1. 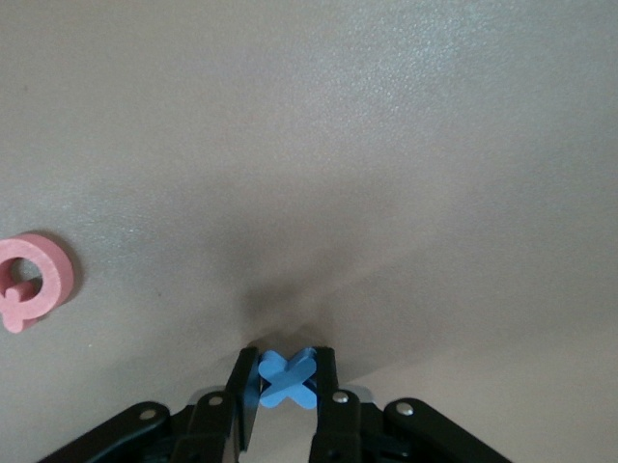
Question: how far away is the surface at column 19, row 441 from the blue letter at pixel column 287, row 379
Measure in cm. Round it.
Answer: ~13 cm

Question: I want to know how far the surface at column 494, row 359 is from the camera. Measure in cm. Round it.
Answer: ~16 cm

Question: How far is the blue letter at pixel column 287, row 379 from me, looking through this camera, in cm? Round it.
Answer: ~15 cm

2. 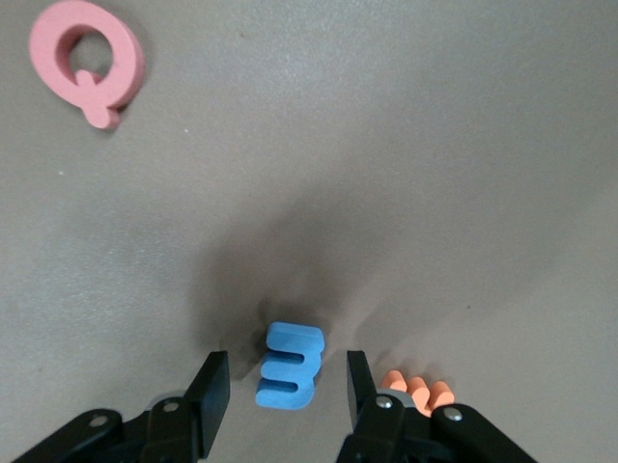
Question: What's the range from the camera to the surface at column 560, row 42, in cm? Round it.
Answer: ~14 cm

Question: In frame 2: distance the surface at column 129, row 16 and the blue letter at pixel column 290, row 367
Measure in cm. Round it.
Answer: ~14 cm

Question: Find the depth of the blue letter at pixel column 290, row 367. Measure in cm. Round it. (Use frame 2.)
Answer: ~15 cm

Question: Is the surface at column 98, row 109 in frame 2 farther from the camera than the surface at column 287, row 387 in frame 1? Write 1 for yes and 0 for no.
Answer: 0

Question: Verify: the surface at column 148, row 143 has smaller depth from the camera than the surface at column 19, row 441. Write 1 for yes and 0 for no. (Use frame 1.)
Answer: 1

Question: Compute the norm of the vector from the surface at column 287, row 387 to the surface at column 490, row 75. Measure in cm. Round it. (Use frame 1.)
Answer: ~14 cm

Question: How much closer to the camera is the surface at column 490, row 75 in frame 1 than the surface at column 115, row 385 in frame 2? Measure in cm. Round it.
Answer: 2 cm

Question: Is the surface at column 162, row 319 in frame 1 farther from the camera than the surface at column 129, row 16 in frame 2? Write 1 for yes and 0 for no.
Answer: 1

